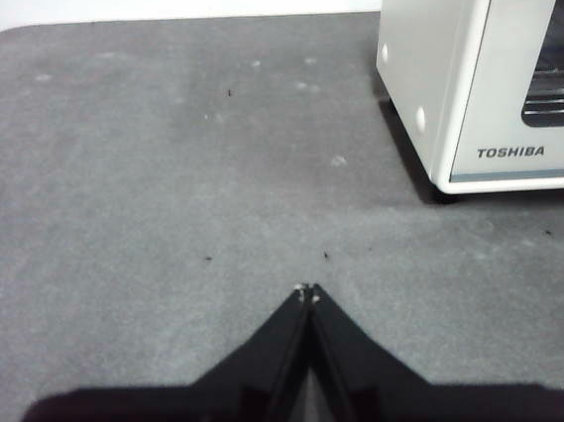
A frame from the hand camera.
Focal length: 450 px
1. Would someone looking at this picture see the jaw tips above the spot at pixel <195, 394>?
Yes.
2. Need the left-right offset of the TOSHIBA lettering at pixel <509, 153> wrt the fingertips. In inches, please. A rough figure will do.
Right: 5 in.
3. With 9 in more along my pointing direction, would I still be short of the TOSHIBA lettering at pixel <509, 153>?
No.
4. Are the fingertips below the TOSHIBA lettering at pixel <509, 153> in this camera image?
Yes.
